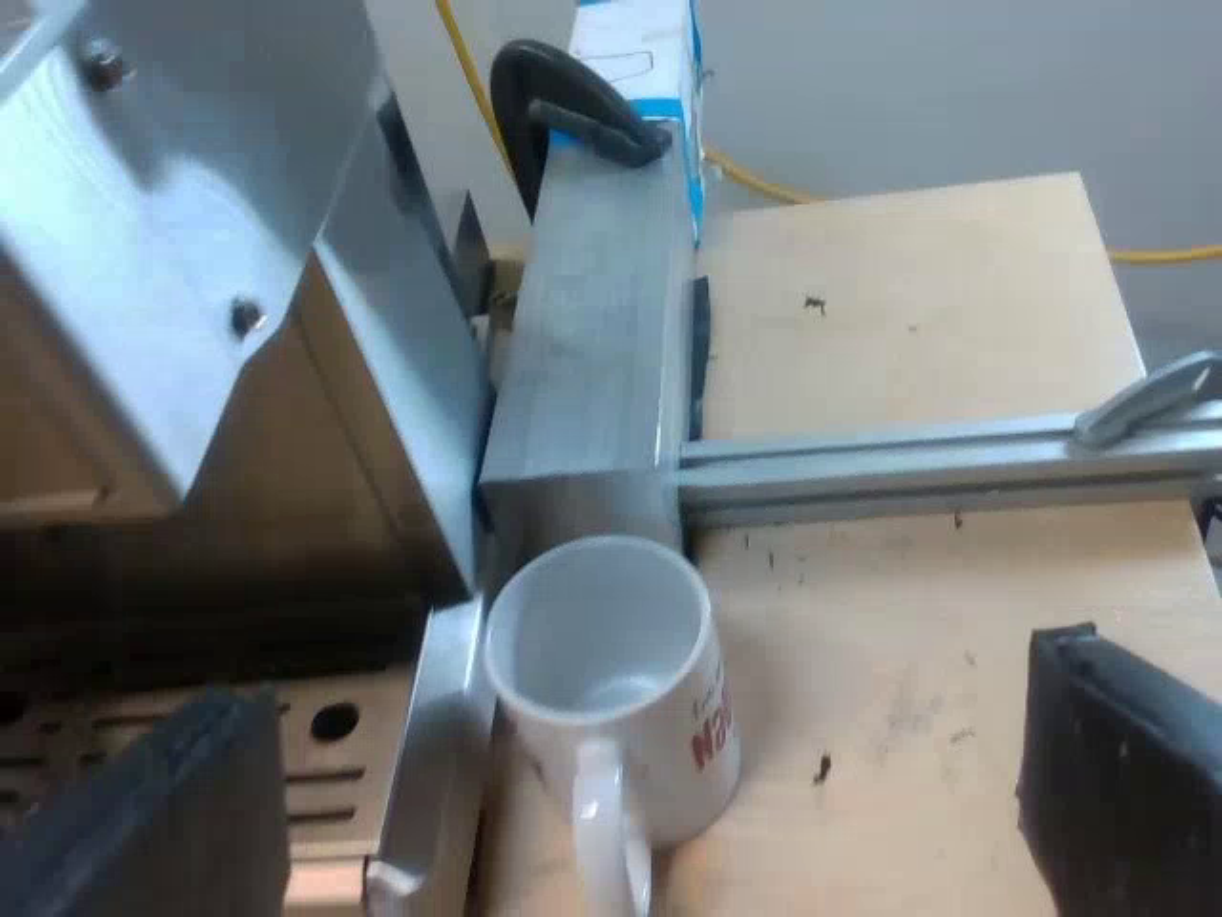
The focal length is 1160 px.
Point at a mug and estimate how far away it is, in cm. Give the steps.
Position in the image: (669, 746)
Endpoints: (558, 546), (688, 838)
Apparent size = √((688 − 558)² + (838 − 546)²) = 320 px
Real size ≈ 12.0 cm
Distance = focal length × real size / apparent size = 1160 × 12.0 / 320 = 43.5 cm
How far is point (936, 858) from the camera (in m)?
0.423
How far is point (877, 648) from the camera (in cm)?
48.9
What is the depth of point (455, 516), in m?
0.467
